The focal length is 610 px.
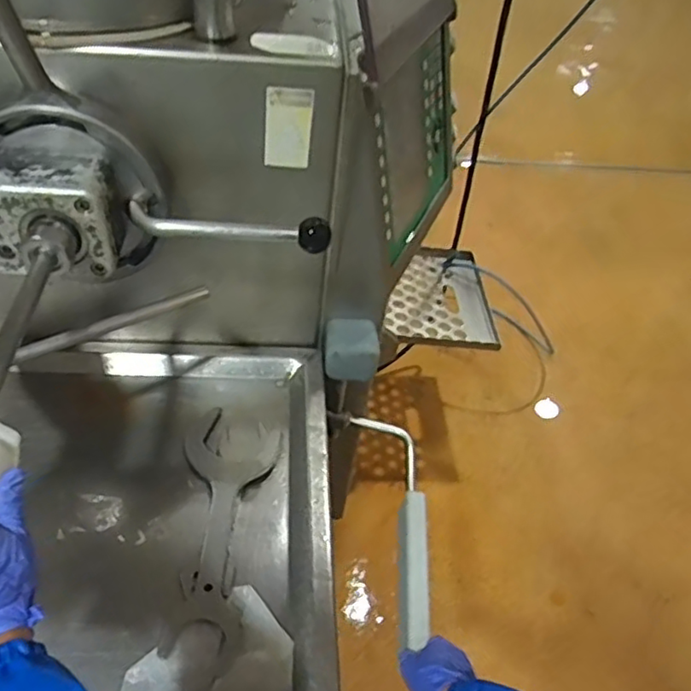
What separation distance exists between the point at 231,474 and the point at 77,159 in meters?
0.402

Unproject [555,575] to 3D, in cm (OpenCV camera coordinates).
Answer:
(57.4, 63.9, 167.0)

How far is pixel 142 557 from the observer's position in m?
1.033

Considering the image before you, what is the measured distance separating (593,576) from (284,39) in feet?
5.165

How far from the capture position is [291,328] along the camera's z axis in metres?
0.932

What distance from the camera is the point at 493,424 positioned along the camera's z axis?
6.999ft

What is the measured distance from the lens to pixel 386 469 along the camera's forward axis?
1.905m

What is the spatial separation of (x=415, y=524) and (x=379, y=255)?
1.285 ft

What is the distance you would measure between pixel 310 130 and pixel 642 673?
1549 millimetres

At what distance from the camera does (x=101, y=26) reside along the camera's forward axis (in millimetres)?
669

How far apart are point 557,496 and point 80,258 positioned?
1585 millimetres

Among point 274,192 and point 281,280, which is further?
point 281,280

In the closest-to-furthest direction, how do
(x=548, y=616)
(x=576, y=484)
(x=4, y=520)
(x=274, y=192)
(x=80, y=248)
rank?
(x=4, y=520) < (x=80, y=248) < (x=274, y=192) < (x=548, y=616) < (x=576, y=484)

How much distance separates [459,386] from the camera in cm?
226.9

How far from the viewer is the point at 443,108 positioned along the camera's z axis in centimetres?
105.5

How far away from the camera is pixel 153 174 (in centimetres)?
69.3

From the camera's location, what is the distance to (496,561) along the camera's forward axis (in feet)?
5.482

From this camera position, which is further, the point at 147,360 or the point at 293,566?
the point at 147,360

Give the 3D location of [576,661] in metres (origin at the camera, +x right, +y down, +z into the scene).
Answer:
(0.581, 0.805, 1.517)

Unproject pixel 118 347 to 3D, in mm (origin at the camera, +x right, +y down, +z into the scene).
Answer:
(-348, 6, 913)

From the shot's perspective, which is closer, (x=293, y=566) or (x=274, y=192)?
(x=293, y=566)

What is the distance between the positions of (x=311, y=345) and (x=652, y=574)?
4.438ft

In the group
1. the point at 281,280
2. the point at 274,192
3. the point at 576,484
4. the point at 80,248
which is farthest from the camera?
the point at 576,484
